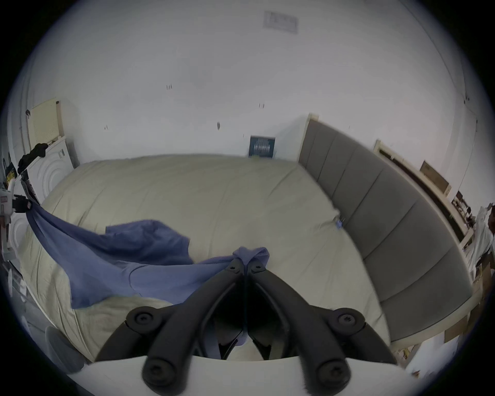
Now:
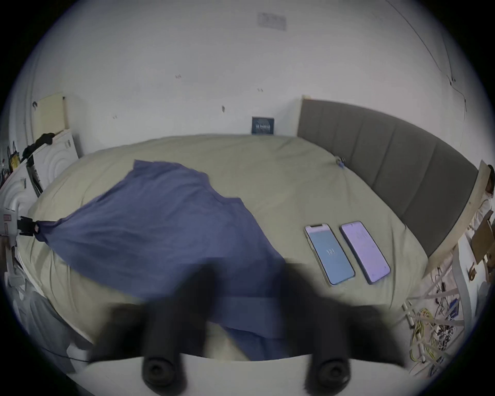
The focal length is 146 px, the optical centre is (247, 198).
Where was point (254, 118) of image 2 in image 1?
[252, 138]
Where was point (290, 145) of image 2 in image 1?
[287, 183]
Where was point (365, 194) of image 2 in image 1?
[353, 271]
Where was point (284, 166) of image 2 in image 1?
[272, 228]
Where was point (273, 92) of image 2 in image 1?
[276, 109]
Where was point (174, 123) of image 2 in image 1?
[165, 139]
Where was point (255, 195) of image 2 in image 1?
hidden
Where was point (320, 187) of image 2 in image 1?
[305, 264]
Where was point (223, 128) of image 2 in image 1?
[218, 146]
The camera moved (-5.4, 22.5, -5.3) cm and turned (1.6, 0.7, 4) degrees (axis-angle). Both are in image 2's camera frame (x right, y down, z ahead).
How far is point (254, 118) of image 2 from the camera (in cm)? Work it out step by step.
In image 1: (252, 138)
Lens distortion: too large to triangulate
Depth ≈ 102.3 cm
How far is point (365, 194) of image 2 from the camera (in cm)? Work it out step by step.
In image 1: (353, 271)
Lens distortion: too large to triangulate
Depth ≈ 38.9 cm
